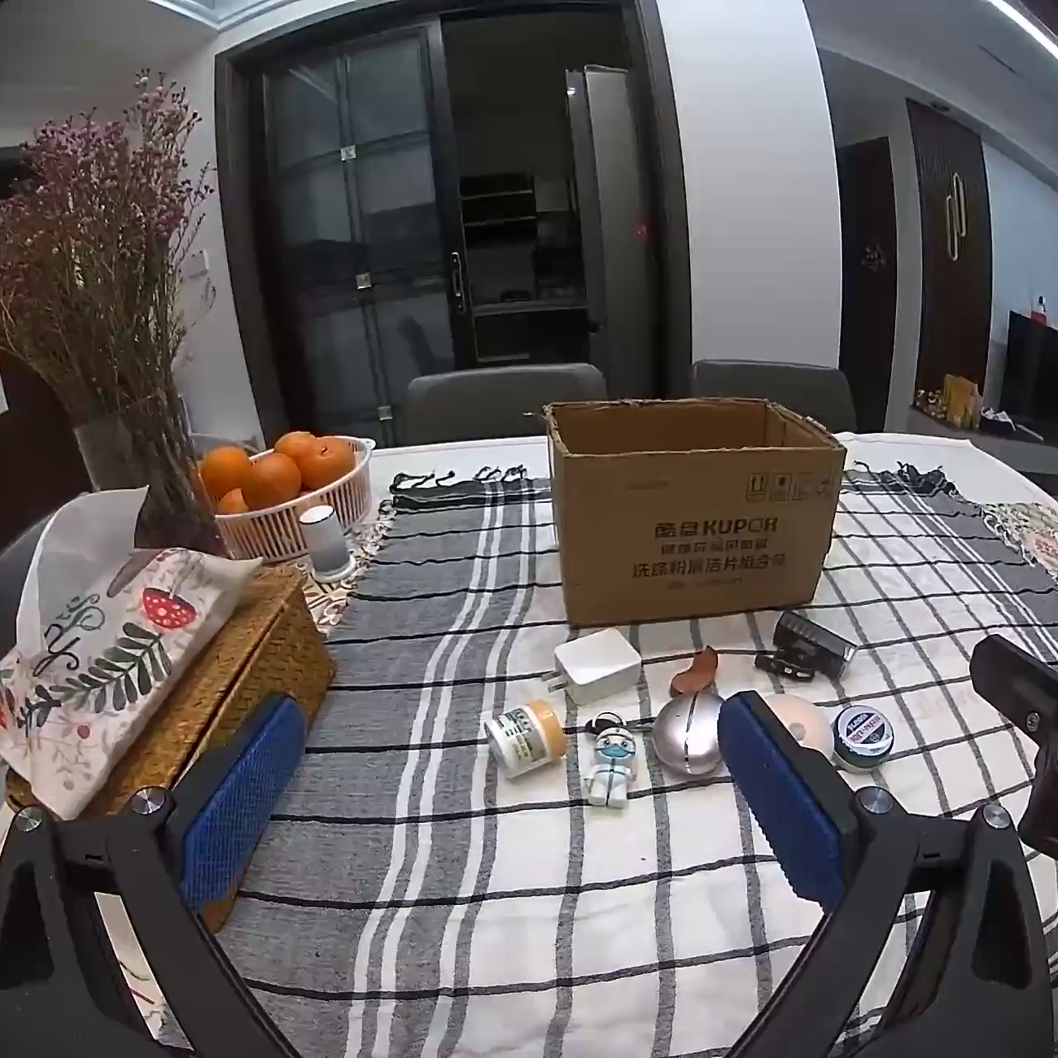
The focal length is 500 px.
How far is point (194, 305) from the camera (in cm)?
143.4
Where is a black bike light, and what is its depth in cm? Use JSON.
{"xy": [810, 644], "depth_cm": 32.9}
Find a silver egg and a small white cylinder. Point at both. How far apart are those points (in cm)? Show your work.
Silver egg: at (684, 733), depth ≈ 27.8 cm
Small white cylinder: at (322, 538), depth ≈ 49.0 cm
Difference across the image ≈ 32.4 cm
Depth difference = 49.0 − 27.8 = 21.2 cm
Total distance = √(difference across the image² + depth difference²) = √(32.4² + 21.2²) = 38.7 cm
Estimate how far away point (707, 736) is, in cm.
27.4
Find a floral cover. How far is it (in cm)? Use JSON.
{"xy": [124, 667], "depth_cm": 21.4}
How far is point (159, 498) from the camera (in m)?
0.392
